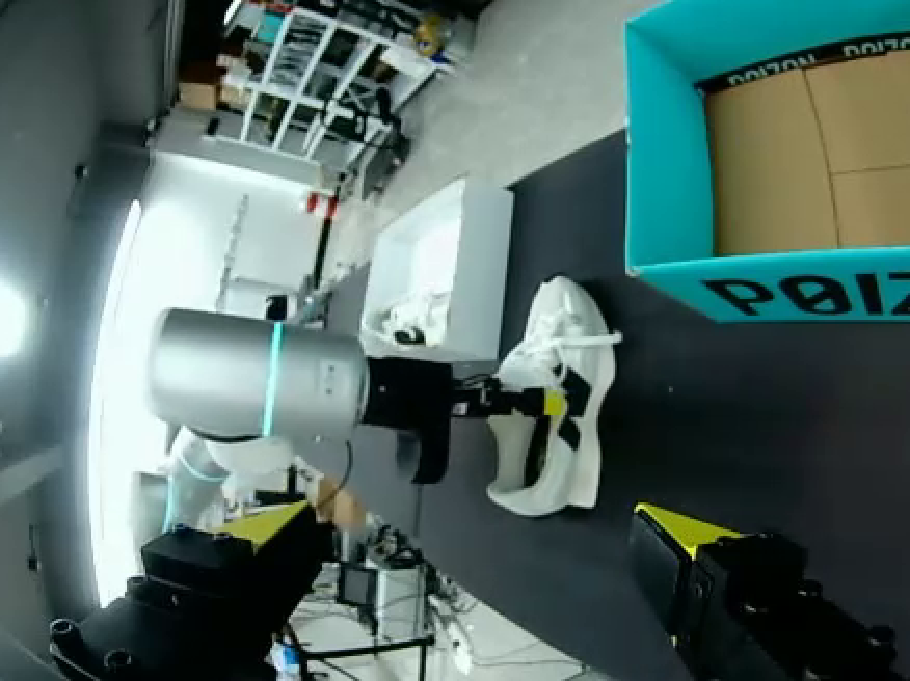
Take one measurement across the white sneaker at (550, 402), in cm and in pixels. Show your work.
Real size ≈ 27.2 cm
Endpoints: (534, 515), (569, 281)
Size in the image = √((569 - 534)² + (515 - 281)²) = 237 px
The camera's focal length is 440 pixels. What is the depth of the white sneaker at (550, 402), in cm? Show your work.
Depth = focal length × real size / size in the image = 440 × 27.2 / 237 = 50.5 cm
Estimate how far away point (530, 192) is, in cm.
68.6
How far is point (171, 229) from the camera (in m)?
3.93
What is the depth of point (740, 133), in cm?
37.0
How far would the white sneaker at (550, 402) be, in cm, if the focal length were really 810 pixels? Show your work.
Depth = focal length × real size / size in the image = 810 × 27.2 / 237 = 93.0 cm
